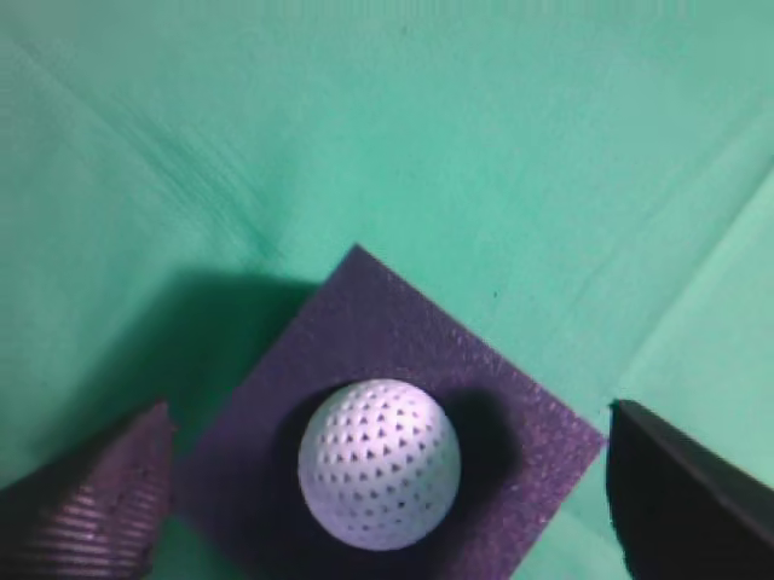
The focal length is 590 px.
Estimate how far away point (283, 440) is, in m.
0.155
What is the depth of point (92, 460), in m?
0.089
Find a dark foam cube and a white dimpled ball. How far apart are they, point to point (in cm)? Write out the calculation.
Dark foam cube: pixel (508, 387), depth ≈ 15.5 cm
White dimpled ball: pixel (377, 464), depth ≈ 13.9 cm
Gap in the image plane ≈ 3.7 cm
Depth gap = 15.5 - 13.9 = 1.6 cm
Total distance = sqrt(gap in the image plane^2 + depth gap^2) = sqrt(3.7^2 + 1.6^2) = 4.0 cm
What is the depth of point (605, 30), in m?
0.267
